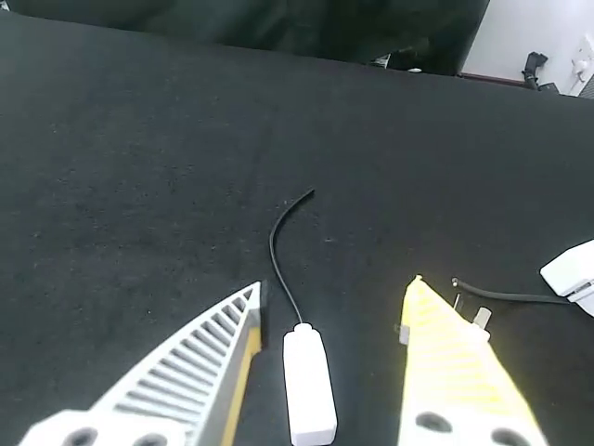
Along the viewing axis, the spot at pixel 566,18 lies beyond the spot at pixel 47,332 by 84.7 cm.
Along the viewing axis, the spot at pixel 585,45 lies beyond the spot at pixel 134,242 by 77.6 cm.
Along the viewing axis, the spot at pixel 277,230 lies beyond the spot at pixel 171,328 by 4.4 cm.
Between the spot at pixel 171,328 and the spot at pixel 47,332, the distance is 6.5 cm.
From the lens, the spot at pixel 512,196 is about 31.0 cm away.
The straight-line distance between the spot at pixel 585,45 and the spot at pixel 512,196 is 101.6 cm.
